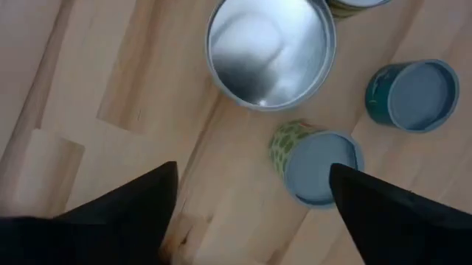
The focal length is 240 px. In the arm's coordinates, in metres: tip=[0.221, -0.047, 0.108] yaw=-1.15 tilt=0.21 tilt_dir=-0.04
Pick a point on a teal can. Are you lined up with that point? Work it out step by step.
Teal can: pixel (411, 93)
Spot straight below the gripper: (236, 134)
Error right in the picture: about 0.151 m
Error up in the picture: about 0.039 m
Picture right, in the arm's axes = (cos(yaw), sin(yaw)) = (cos(-1.15), sin(-1.15)) = (0.408, -0.913)
Picture up, in the arm's axes = (-sin(yaw), cos(yaw)) = (0.913, 0.408)
Move = error right * picture right + error up * picture up = 0.151 * (0.408, -0.913) + 0.039 * (0.913, 0.408) = (0.097, -0.122) m
Goal = tip + move = (0.221, -0.047) + (0.097, -0.122) = (0.318, -0.169) m
Length of the move = sqrt(0.097^2 + (-0.122)^2) = 0.156 m
Lined up (within 0.02 m)? 0.156 >= 0.02, so no
